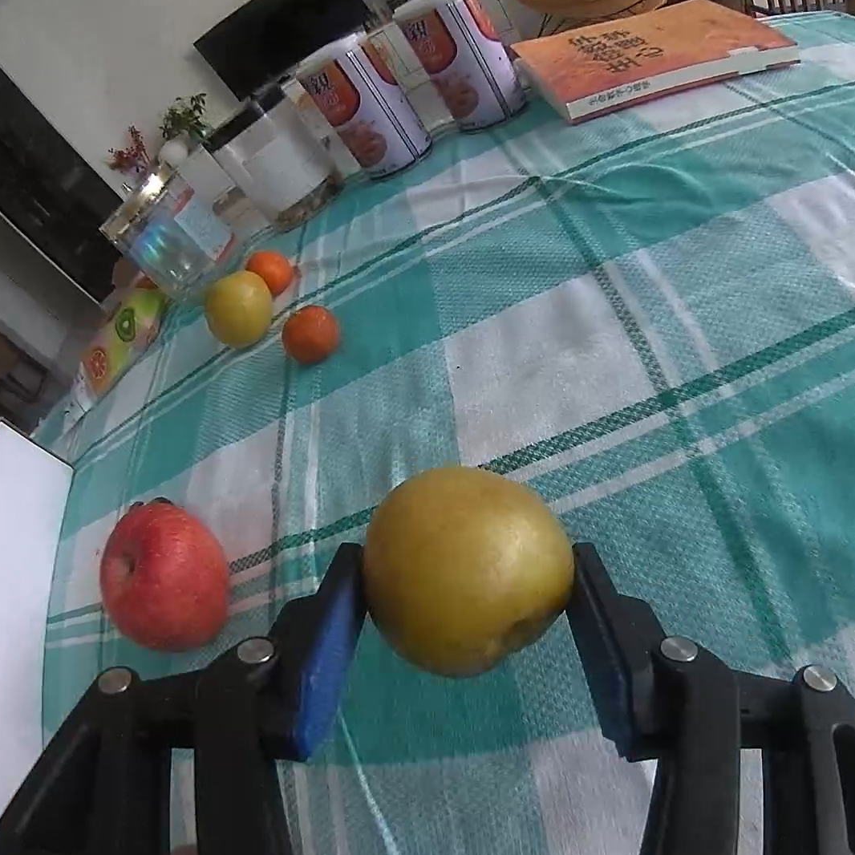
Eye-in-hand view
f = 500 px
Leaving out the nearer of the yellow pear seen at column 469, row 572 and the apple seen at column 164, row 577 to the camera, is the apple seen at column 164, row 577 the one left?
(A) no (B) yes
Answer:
B
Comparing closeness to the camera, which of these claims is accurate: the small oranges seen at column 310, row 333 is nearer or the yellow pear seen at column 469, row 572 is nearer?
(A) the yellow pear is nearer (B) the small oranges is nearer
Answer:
A
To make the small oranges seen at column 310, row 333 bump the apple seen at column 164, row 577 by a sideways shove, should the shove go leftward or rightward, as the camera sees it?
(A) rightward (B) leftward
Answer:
B
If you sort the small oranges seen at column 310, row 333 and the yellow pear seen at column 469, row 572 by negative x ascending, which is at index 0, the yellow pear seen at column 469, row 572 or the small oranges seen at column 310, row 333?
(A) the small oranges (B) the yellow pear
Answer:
B
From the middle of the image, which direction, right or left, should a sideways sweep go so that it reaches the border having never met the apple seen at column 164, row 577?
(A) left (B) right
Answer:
B
